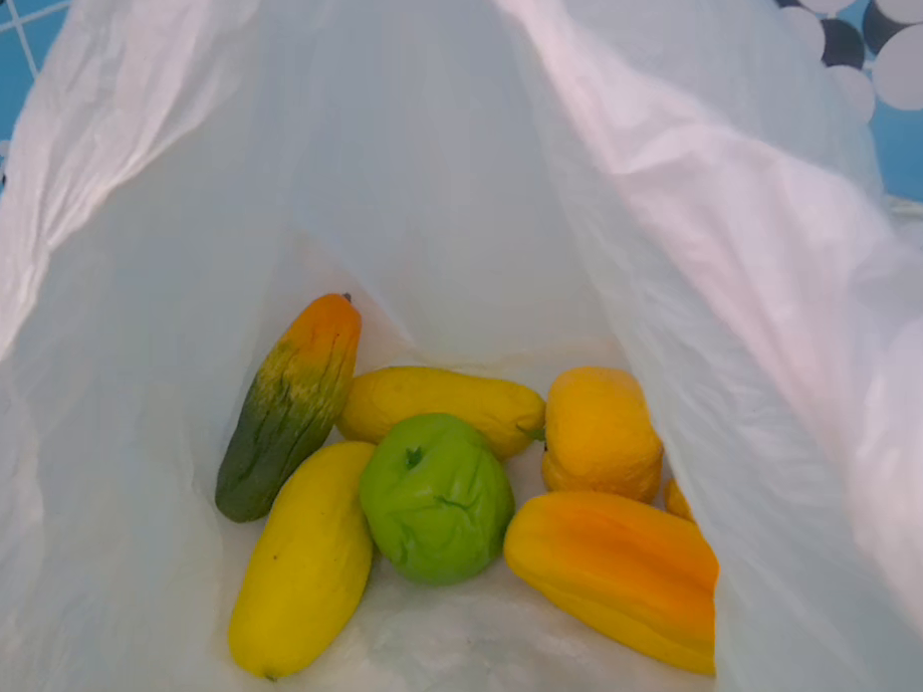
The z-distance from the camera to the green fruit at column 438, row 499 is 305 mm.
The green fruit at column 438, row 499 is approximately 67 mm in width.
